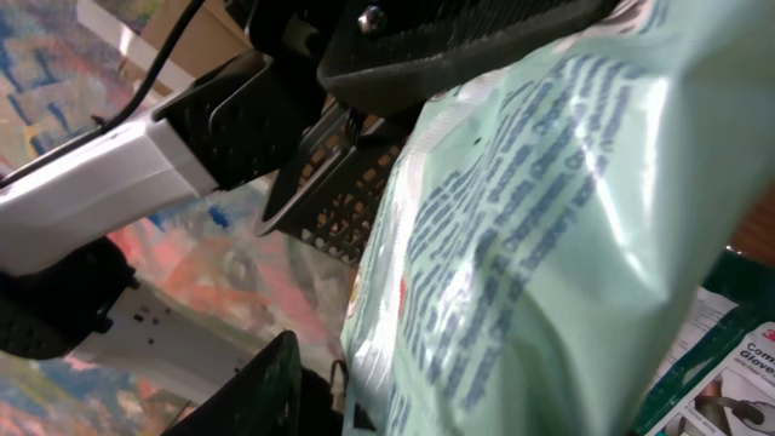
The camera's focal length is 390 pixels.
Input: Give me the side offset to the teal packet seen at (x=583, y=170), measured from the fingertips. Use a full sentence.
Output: The left/right displacement of the teal packet seen at (x=583, y=170) relative to the tool tip is 2.3 centimetres to the right.
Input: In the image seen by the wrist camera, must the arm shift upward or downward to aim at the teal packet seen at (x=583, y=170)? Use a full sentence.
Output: Seen from the hand camera, aiming at the teal packet seen at (x=583, y=170) calls for a shift up.
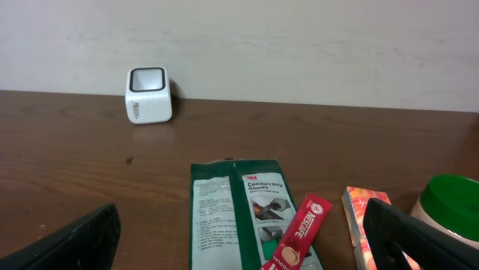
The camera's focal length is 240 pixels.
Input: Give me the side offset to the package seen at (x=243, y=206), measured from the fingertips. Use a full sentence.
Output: The left/right displacement of the package seen at (x=243, y=206) relative to the tool tip is 0.7 centimetres to the right.
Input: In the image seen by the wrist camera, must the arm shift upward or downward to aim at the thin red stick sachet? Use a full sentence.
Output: Seen from the hand camera, aiming at the thin red stick sachet calls for a shift down.
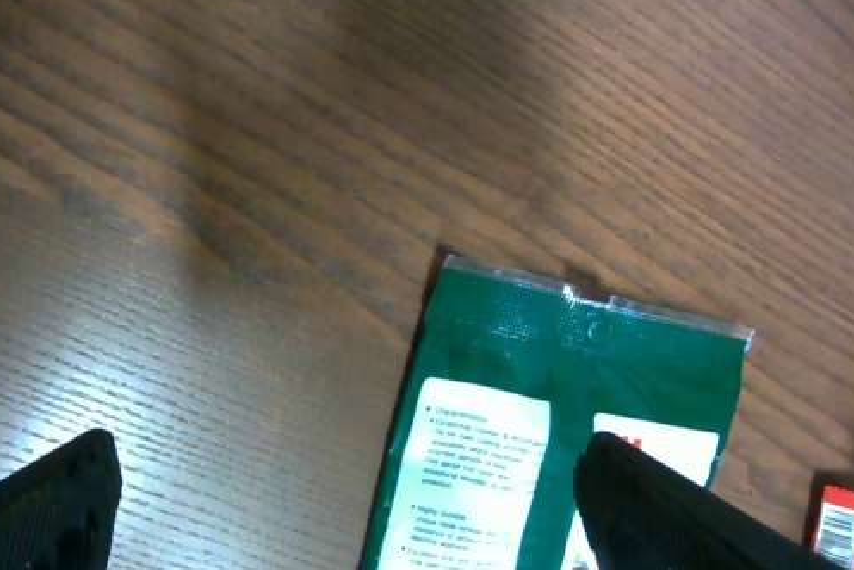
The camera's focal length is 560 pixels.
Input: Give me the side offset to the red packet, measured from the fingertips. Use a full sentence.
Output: The left/right displacement of the red packet relative to the tool tip is 23.4 centimetres to the right.
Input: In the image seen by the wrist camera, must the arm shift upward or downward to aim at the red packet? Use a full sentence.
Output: Seen from the hand camera, aiming at the red packet calls for a shift down.
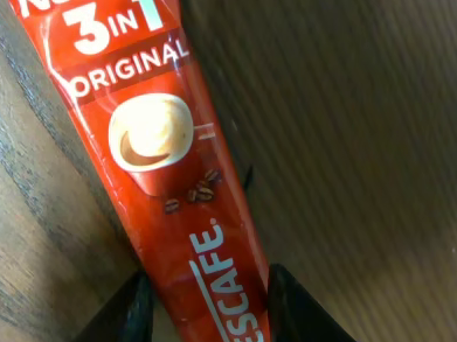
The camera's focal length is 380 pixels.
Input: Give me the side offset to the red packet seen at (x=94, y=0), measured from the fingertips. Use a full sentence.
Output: The left/right displacement of the red packet relative to the tool tip is 1.9 centimetres to the left.
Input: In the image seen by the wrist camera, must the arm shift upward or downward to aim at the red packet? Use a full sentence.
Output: Seen from the hand camera, aiming at the red packet calls for a shift up.
